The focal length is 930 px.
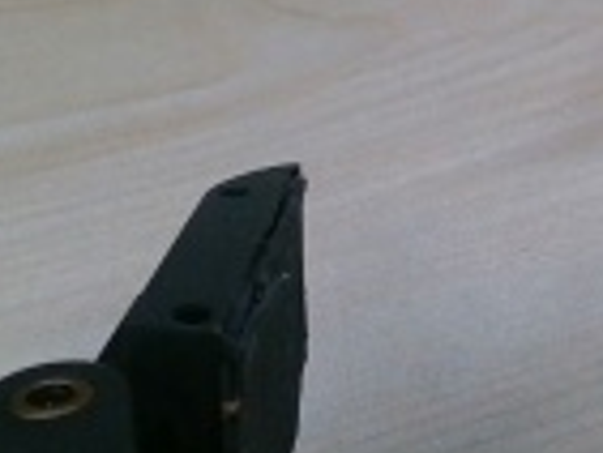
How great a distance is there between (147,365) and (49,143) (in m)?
0.099

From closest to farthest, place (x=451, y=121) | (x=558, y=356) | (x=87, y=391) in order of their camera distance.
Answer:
1. (x=87, y=391)
2. (x=558, y=356)
3. (x=451, y=121)

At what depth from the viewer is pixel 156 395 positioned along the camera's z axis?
76 mm

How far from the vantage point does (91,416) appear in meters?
0.070

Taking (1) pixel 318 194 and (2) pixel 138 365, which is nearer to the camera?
(2) pixel 138 365

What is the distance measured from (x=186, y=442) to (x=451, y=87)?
0.354 feet

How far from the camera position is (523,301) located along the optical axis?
0.476ft

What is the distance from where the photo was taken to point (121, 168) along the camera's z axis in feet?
0.534

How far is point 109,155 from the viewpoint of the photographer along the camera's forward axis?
16.4cm

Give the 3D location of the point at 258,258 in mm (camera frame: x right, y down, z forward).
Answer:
(-4, 3, 86)

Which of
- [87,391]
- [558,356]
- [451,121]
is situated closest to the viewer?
[87,391]

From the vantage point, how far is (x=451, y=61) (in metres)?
0.171

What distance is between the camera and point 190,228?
0.091 m

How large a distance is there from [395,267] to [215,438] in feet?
0.256

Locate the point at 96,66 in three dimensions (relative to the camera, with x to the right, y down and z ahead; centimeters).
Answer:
(-3.7, -2.9, 17.5)

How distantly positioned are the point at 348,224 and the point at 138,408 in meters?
0.082

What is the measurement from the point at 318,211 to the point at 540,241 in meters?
0.037

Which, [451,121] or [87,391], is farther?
[451,121]

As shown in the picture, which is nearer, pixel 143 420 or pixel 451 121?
pixel 143 420

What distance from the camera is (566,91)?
0.546 feet

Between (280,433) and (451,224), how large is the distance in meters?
0.071

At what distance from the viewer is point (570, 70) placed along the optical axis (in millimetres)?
169

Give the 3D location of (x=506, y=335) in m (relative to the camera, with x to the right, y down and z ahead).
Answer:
(0.032, 0.017, 0.142)
